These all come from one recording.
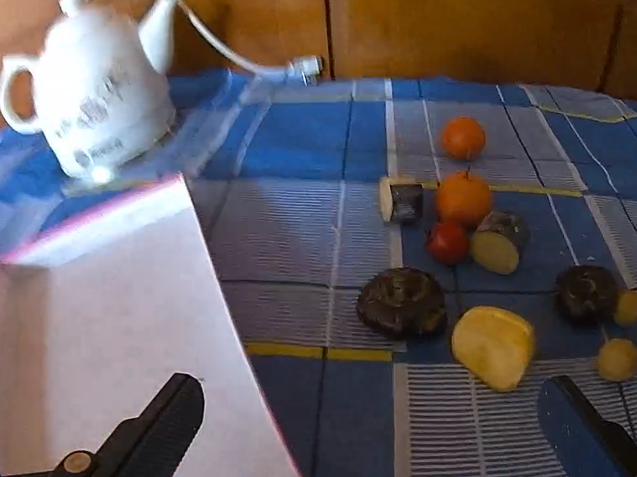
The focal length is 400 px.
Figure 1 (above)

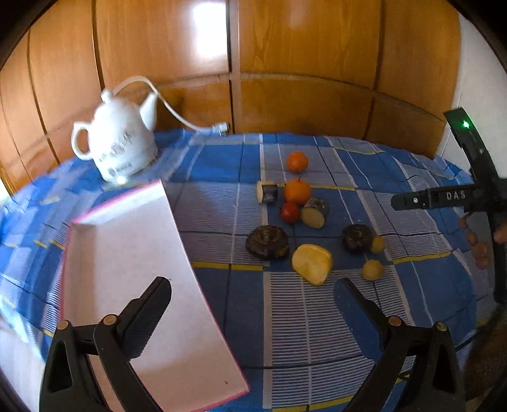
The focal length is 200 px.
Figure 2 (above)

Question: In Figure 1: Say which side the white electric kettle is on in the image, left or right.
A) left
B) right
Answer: A)

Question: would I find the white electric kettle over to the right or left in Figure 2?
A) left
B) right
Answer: A)

